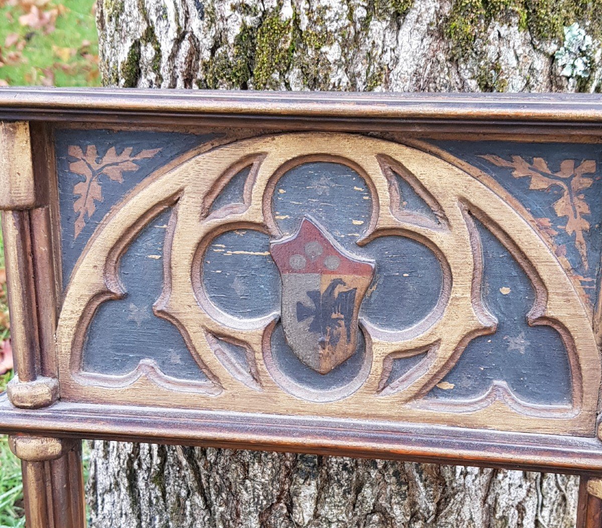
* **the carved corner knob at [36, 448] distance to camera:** 0.54 meters.
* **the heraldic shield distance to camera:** 0.51 meters.
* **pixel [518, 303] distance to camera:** 0.51 meters.
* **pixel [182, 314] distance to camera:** 0.53 meters.
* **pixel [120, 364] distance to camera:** 0.54 meters.
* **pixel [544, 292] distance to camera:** 0.51 meters.
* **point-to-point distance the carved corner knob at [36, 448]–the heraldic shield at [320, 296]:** 0.19 meters.
